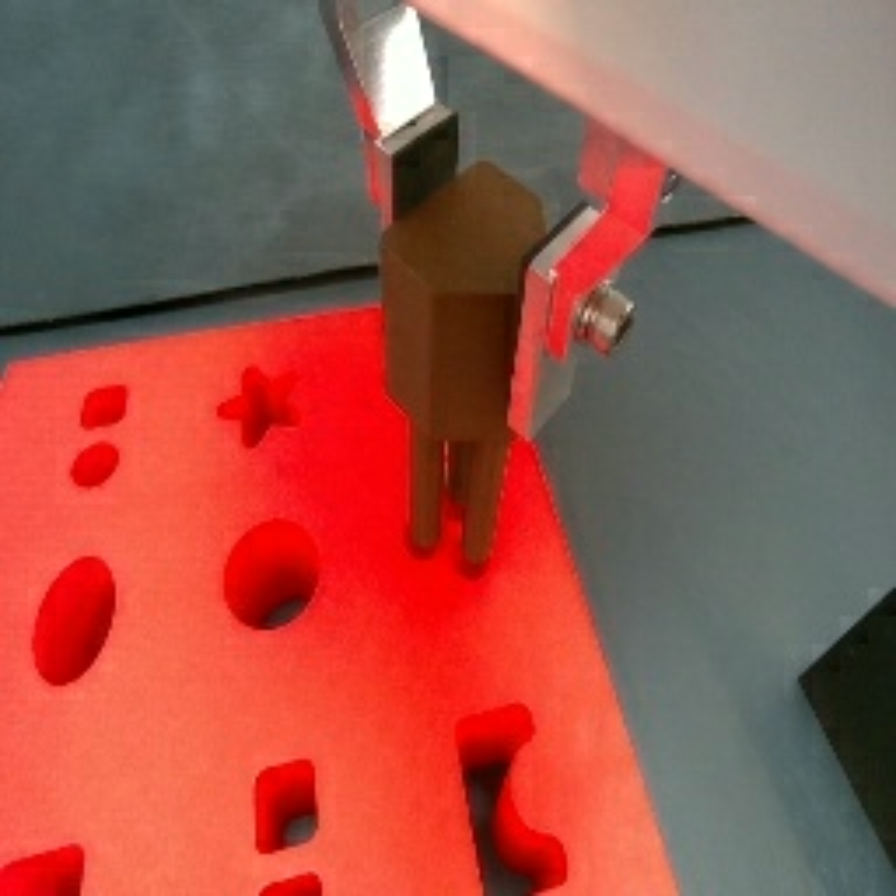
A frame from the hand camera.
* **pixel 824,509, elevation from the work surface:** 0.0 centimetres
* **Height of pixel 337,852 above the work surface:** 4.9 centimetres
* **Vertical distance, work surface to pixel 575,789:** 4.9 centimetres
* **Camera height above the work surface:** 23.0 centimetres
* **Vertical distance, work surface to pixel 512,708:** 4.7 centimetres
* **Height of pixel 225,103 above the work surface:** 6.9 centimetres
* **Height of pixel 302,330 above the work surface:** 5.0 centimetres
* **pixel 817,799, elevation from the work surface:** 0.0 centimetres
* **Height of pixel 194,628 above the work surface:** 4.9 centimetres
